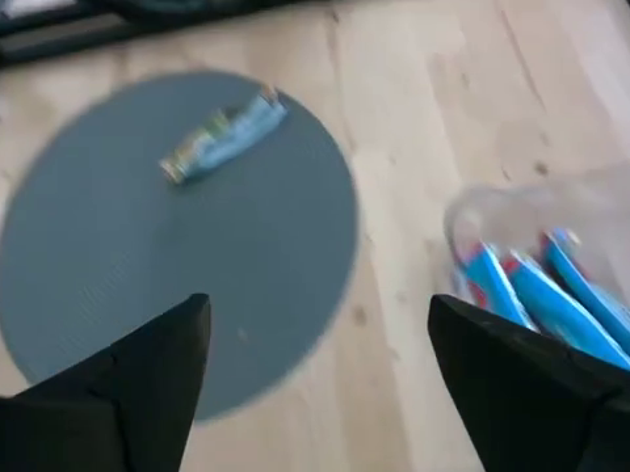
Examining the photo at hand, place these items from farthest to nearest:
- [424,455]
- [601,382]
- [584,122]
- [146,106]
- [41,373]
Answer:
[146,106]
[584,122]
[41,373]
[424,455]
[601,382]

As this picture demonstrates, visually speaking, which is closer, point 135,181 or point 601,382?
point 601,382

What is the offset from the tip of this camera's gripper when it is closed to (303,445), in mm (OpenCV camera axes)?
(-11, 143, 217)

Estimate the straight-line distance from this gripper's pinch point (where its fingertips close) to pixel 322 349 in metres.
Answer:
0.253

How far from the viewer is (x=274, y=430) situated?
1.086 ft

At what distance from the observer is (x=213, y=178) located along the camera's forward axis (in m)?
0.417

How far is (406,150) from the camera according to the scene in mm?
411

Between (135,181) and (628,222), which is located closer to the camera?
(628,222)

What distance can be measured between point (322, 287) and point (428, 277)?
9.0 centimetres

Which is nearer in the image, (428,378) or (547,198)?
(428,378)

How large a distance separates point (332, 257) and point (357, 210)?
5.1cm

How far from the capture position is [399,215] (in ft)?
1.273

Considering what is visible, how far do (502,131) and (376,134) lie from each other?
11.5cm

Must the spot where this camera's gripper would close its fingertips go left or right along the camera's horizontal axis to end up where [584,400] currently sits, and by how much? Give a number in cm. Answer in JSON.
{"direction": "right", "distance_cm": 3.6}

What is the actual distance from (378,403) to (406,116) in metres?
0.267

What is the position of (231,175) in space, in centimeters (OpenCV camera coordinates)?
(-8.3, -6.0, 41.6)

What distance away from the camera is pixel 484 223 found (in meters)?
0.379

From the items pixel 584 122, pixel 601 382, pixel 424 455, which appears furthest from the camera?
pixel 584 122

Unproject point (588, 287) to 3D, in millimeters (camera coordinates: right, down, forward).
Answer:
(204, 39, 333)

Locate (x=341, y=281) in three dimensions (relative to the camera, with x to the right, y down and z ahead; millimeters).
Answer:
(22, 39, 369)

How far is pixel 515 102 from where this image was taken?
42.0cm

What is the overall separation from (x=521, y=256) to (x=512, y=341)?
0.304 metres

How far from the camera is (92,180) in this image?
42.9 centimetres

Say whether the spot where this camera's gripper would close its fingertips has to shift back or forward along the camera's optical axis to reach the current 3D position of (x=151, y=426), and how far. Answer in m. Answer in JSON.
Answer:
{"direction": "back", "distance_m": 0.043}

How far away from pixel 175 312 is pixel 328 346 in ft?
0.907

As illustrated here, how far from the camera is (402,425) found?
1.073 feet

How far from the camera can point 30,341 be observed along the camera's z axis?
1.216ft
